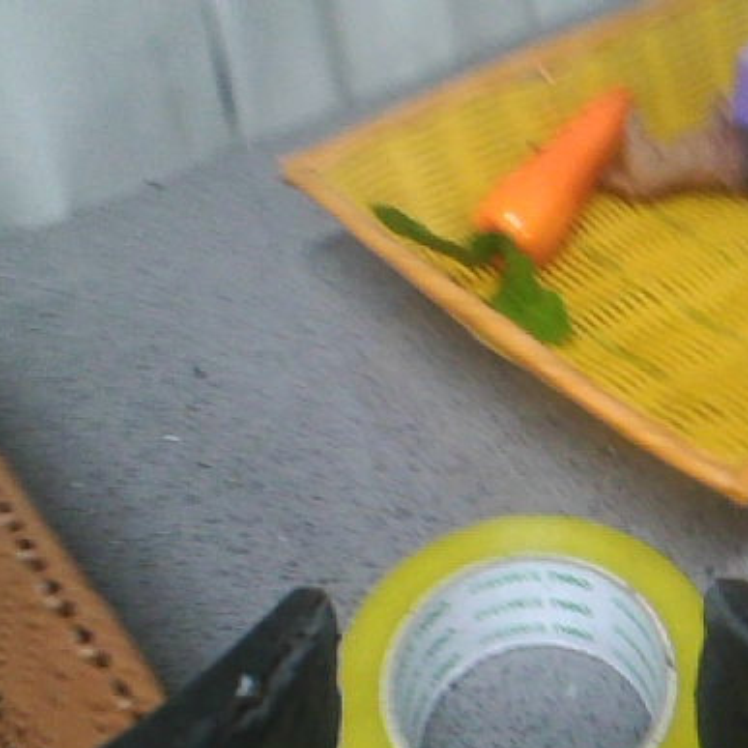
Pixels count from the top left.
The tape @ (517, 580) would linger in the frame longest under a pan in which direction, left or right?
Right
Hit the brown wicker basket @ (18, 675) from its left side, as seen in the image: would it move toward the picture's middle?
Yes
